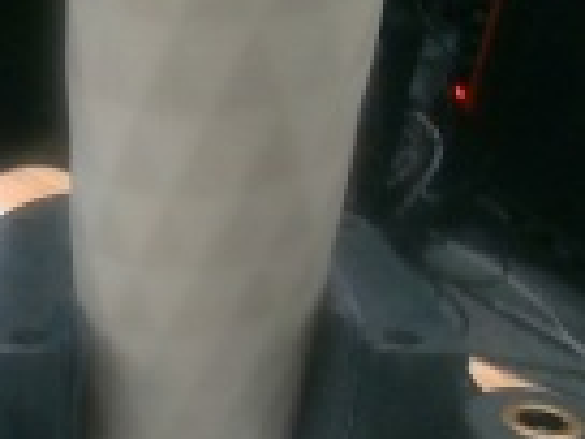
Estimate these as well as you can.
From the surface at (419, 355), how far is the surface at (415, 294)? Measure in meters.
Answer: 0.01 m
What's the front-to-back distance from the surface at (225, 329) to the surface at (509, 178), relative to the camera? Measure in meters.
Answer: 1.88 m
distance camera the surface at (419, 355)
Measure in meters.
Answer: 0.08 m
checking depth order, the surface at (415, 294) or the surface at (389, 32) nearer the camera?
Answer: the surface at (415, 294)
